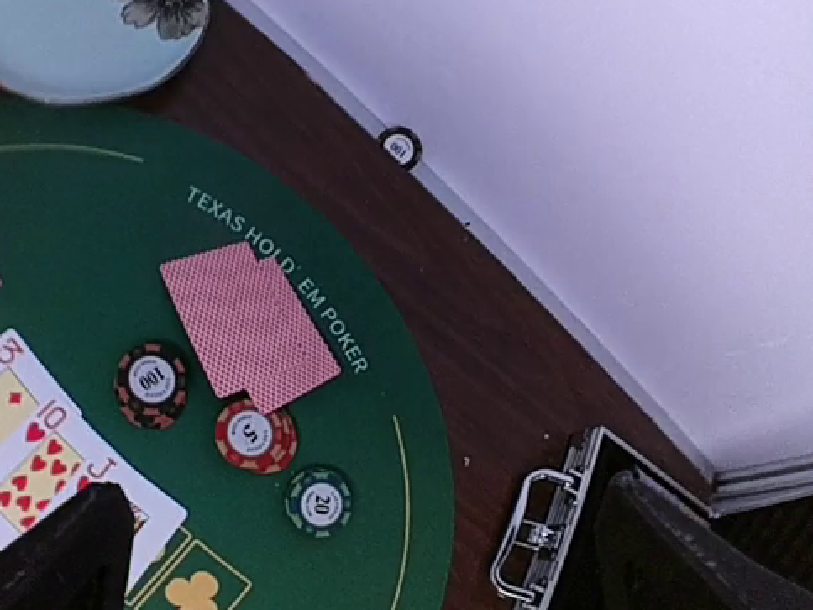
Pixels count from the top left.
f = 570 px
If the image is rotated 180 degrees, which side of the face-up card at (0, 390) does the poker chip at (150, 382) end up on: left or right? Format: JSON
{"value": "left"}

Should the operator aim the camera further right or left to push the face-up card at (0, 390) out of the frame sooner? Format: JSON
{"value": "right"}

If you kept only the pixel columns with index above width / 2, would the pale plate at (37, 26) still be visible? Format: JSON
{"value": "no"}

